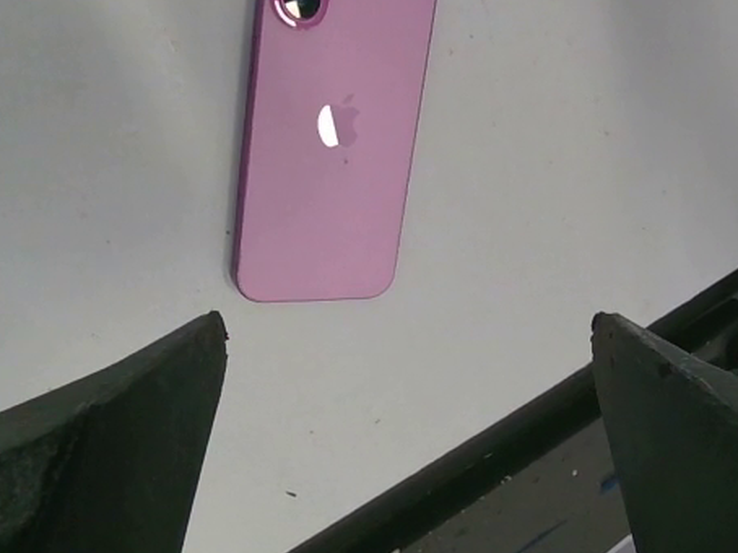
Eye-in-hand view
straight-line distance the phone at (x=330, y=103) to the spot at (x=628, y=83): 17.1 cm
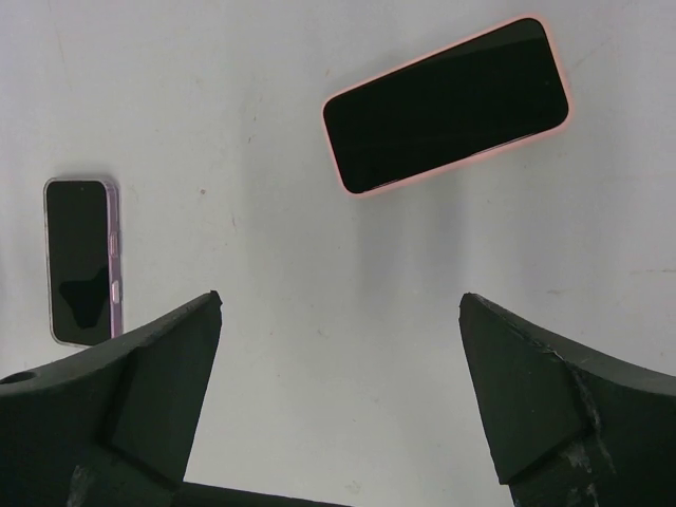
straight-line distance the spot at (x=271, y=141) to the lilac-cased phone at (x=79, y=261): 21.1 cm
